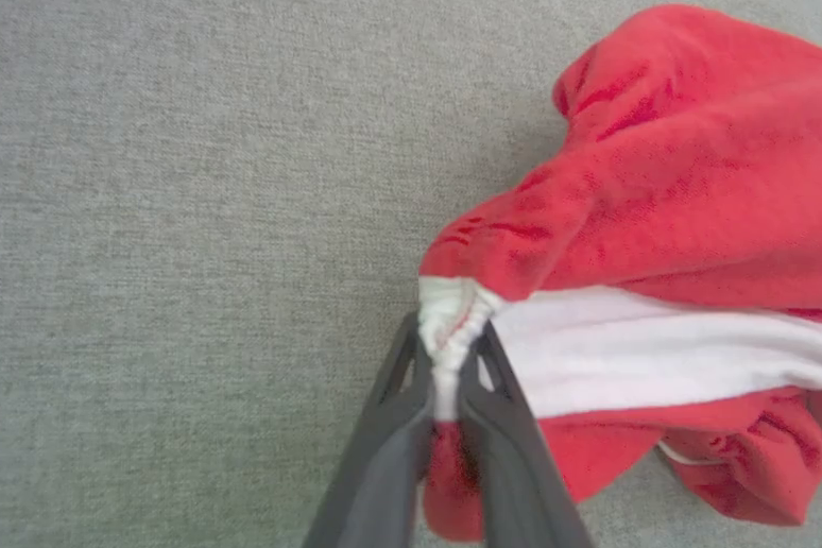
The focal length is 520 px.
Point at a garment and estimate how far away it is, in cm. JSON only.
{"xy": [755, 169], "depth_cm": 12.7}
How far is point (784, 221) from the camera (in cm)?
12.4
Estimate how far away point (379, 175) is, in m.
0.155
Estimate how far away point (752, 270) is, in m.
0.128
